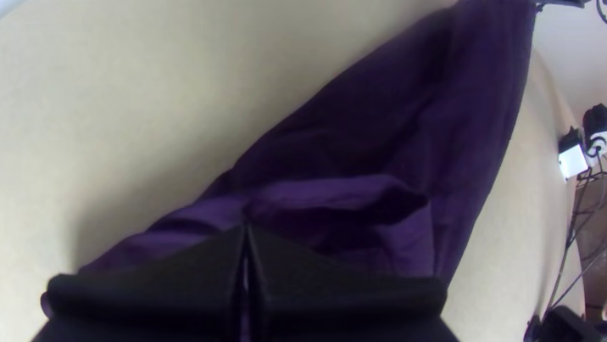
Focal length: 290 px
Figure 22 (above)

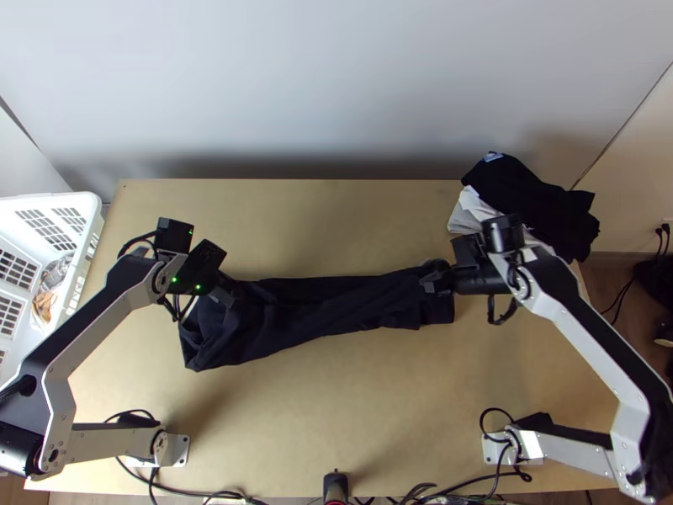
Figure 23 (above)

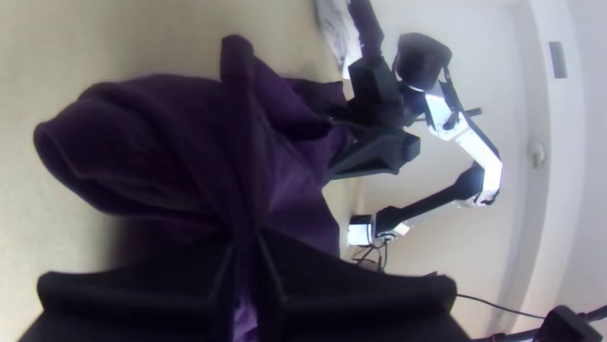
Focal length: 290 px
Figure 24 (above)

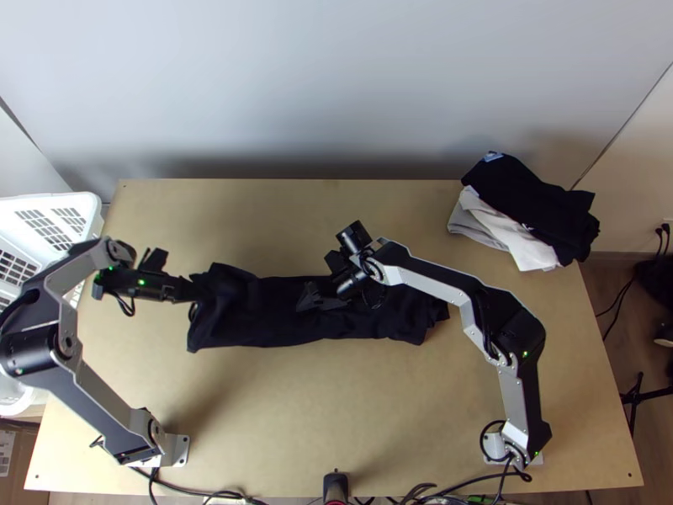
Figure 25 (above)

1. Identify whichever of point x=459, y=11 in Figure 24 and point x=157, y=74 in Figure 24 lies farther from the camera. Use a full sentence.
Depth comparison of point x=459, y=11 in Figure 24 and point x=157, y=74 in Figure 24: the farther is point x=459, y=11 in Figure 24.
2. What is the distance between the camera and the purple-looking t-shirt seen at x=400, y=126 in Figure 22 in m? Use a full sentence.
The purple-looking t-shirt seen at x=400, y=126 in Figure 22 sits 0.225 m from the camera.
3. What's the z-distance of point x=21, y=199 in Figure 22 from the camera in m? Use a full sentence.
Relative to the camera, point x=21, y=199 in Figure 22 sits at a depth of 0.143 m.
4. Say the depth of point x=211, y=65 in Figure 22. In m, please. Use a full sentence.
The z-distance from the camera to point x=211, y=65 in Figure 22 is 0.224 m.
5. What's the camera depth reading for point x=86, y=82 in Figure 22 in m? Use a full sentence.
Point x=86, y=82 in Figure 22 has a depth from the camera of 0.184 m.
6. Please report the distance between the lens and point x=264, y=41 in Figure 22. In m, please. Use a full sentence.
From the lens, point x=264, y=41 in Figure 22 is about 0.248 m away.
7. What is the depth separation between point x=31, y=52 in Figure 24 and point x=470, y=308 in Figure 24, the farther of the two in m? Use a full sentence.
Point x=470, y=308 in Figure 24 sits deeper in the scene than point x=31, y=52 in Figure 24, by 1.036 m.
